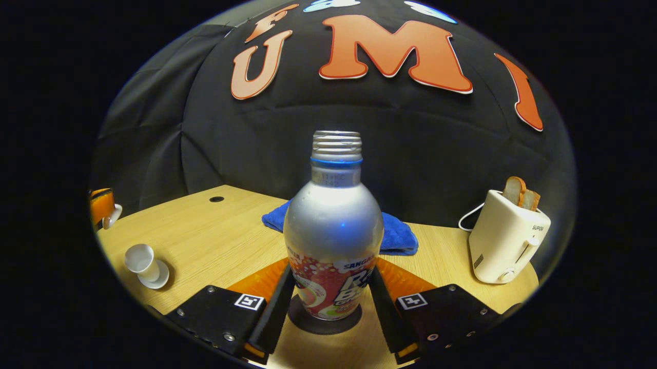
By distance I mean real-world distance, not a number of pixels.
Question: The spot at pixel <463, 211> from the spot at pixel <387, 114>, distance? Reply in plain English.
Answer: Just about 13.9 inches.

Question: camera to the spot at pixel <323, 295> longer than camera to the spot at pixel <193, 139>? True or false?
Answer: false

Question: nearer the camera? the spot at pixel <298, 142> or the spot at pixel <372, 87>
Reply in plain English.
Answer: The spot at pixel <372, 87> is closer to the camera.

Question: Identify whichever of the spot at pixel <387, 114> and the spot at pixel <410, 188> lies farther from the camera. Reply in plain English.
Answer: The spot at pixel <410, 188>, it's more distant.

